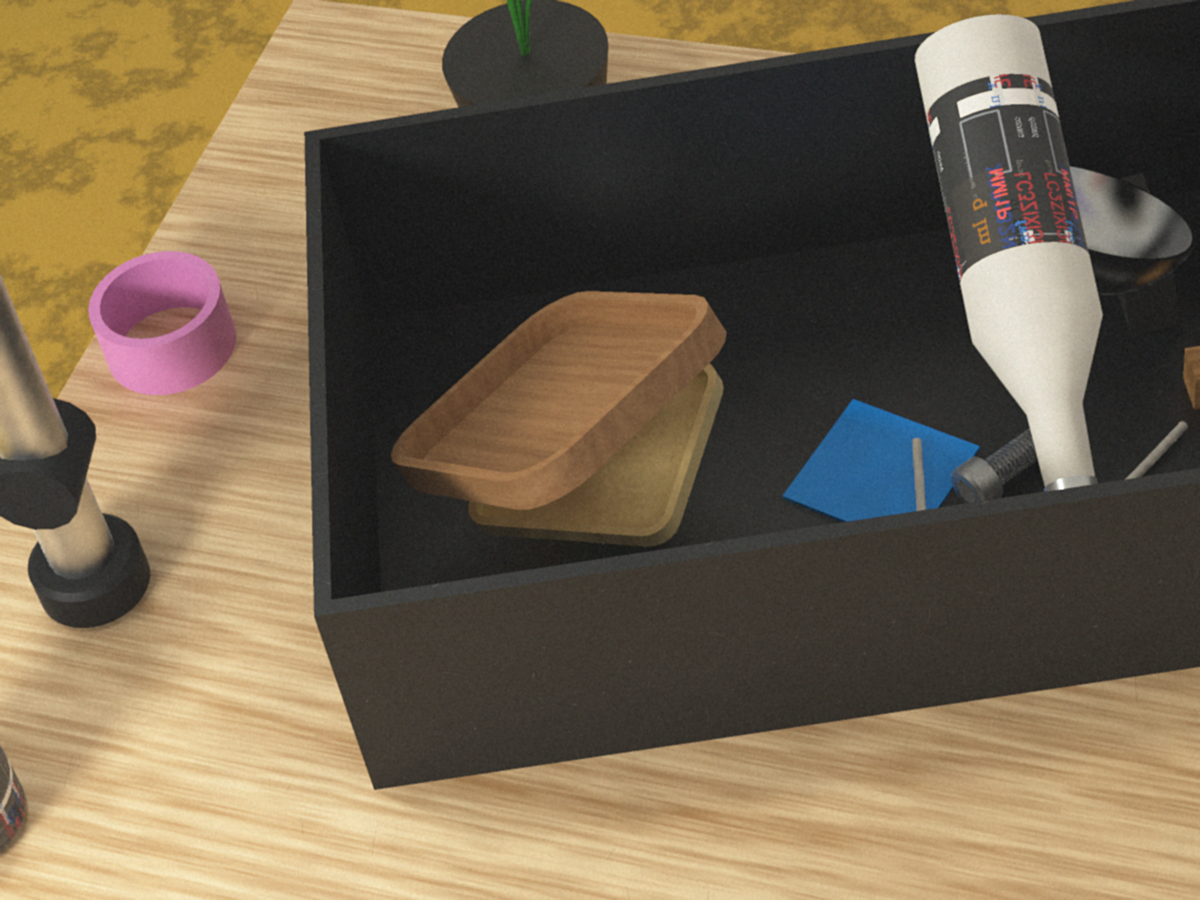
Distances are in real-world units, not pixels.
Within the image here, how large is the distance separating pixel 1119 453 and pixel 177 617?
0.604m

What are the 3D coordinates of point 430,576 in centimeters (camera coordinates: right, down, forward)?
(-10.7, 8.0, 162.1)

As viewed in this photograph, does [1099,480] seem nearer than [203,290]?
Yes

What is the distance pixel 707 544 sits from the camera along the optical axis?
1394 mm

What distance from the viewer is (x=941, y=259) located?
68.77 inches

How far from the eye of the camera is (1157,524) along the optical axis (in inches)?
55.22

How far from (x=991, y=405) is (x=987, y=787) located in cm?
29.1

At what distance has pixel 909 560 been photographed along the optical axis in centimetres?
140.6

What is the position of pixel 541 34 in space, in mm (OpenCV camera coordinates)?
(-41, -291, 1797)

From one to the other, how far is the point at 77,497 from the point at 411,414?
0.851 ft

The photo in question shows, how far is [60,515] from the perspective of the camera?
155.3cm

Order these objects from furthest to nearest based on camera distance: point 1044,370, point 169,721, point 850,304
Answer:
point 850,304, point 169,721, point 1044,370

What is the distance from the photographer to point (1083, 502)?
54.44 inches

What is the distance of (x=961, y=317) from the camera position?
1709mm

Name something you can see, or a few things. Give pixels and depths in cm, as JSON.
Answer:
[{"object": "tile", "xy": [876, 466], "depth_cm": 163.0}, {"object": "bolt", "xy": [993, 470], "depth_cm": 158.2}]

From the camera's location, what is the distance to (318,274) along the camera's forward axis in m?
1.572

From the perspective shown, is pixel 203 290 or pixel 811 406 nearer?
pixel 811 406

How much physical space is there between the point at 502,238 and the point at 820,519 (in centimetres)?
30.3
